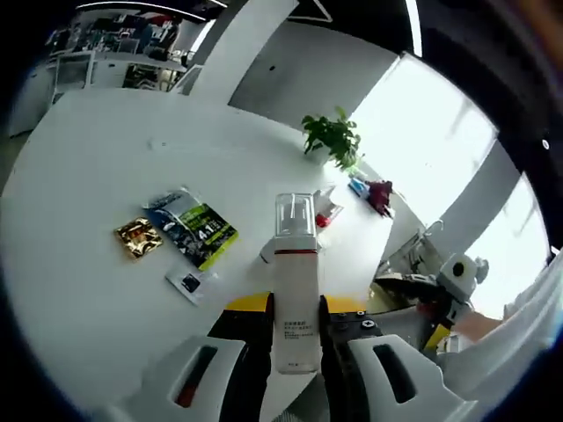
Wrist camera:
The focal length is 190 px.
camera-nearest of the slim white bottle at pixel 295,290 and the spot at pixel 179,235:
the slim white bottle at pixel 295,290
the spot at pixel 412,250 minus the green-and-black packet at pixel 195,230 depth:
1492 mm
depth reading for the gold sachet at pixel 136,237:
211 mm
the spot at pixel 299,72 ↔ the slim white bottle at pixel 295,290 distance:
3275 mm
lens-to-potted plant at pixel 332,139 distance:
929 mm
